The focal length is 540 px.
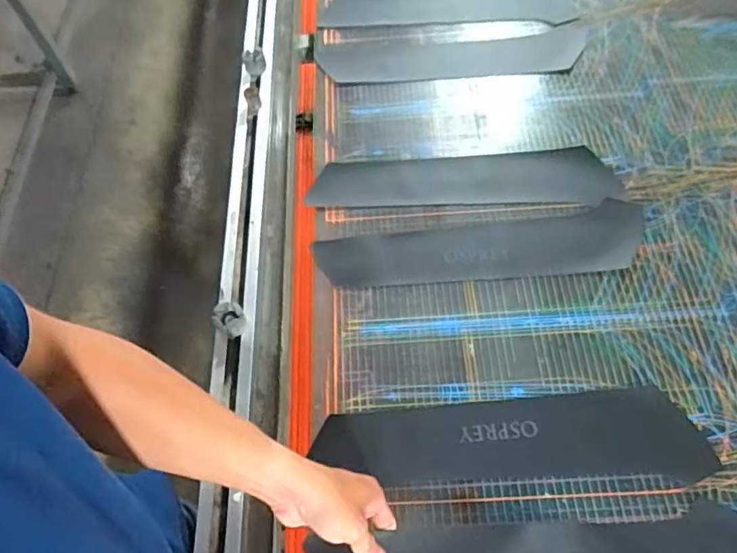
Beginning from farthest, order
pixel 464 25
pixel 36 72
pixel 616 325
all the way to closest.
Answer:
1. pixel 36 72
2. pixel 464 25
3. pixel 616 325

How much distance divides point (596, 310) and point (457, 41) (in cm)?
58.4

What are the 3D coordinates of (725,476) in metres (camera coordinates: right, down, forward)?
(0.409, 0.229, 0.622)

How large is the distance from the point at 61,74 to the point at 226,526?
2.381 meters

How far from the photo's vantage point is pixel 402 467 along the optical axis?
64.3 cm

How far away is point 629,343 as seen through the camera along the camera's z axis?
0.704 m

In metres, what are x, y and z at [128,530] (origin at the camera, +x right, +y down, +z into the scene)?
(-0.159, 0.169, 0.360)

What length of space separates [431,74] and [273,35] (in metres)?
0.320

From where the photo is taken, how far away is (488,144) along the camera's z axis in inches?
34.73

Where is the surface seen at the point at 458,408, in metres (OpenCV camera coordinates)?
(0.113, 0.165, 0.681)

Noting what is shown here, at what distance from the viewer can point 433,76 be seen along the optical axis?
3.178ft

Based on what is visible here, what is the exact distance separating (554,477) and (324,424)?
0.279 meters

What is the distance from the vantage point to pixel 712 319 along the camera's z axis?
28.01 inches

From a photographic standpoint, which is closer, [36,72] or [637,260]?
[637,260]

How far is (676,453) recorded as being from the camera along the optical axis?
0.634 metres

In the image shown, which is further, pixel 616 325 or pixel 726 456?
pixel 616 325

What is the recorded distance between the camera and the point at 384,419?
67.8cm

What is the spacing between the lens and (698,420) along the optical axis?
0.649 meters

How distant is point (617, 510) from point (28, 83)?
2723mm

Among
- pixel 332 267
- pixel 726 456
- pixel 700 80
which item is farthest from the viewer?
pixel 700 80

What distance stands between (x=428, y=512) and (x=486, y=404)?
0.480 ft

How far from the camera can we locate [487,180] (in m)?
0.844
